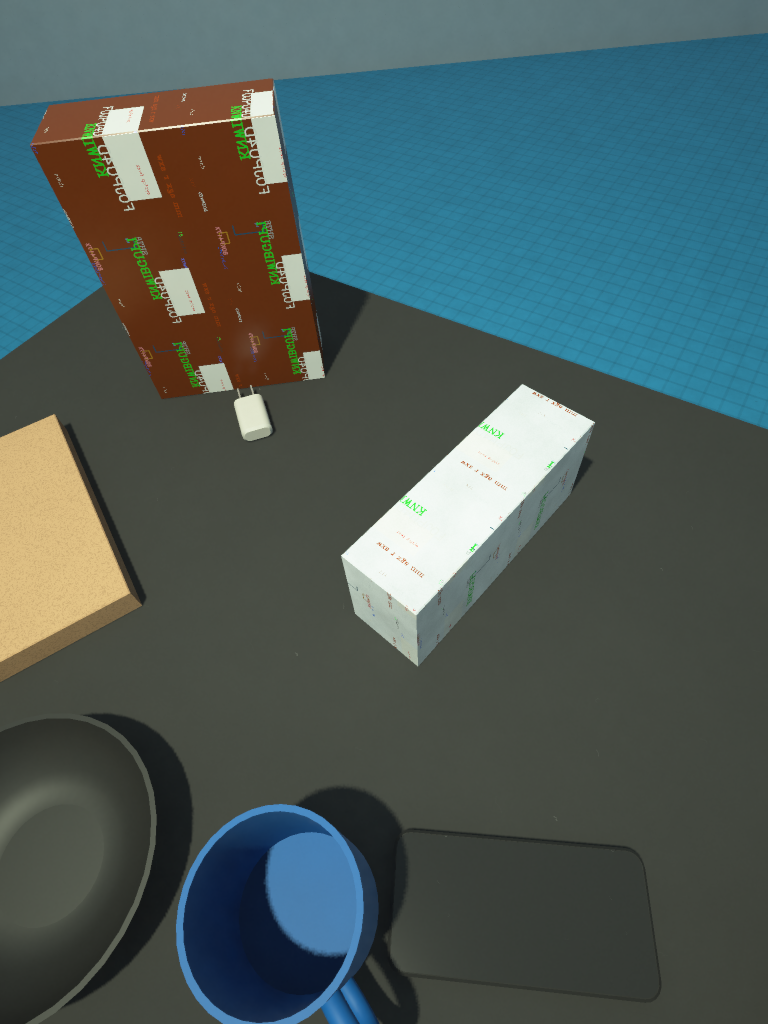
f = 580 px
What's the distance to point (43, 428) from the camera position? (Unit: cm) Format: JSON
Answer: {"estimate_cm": 52.5}
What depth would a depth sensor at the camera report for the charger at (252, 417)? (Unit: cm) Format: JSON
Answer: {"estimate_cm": 52.7}
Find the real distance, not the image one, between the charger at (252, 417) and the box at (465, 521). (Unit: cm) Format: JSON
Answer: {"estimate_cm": 25.1}
